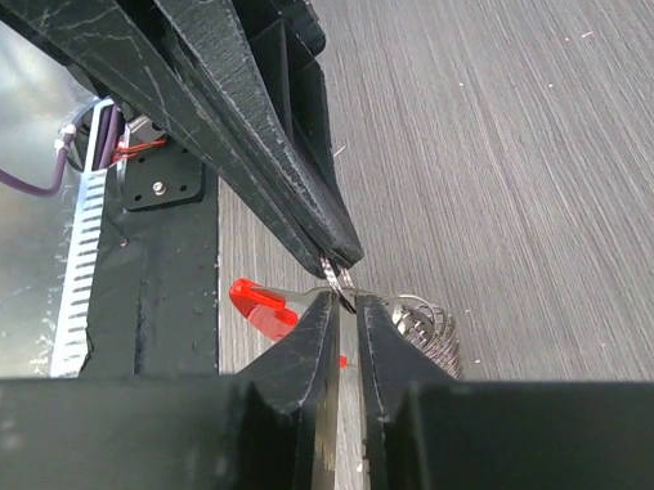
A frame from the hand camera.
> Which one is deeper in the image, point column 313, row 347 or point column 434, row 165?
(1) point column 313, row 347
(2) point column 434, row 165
(2)
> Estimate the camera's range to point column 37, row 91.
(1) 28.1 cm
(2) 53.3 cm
(2)
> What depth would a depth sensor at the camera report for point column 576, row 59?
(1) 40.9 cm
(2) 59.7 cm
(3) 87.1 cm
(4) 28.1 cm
(1)
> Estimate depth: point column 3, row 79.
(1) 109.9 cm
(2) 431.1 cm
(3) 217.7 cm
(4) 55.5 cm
(4)
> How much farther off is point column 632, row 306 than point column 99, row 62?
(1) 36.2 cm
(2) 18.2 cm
(2)
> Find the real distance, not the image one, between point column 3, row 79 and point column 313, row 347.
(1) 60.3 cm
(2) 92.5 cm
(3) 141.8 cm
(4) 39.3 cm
(1)
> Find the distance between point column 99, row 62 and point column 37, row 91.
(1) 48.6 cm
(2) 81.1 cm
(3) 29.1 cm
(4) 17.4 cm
(1)
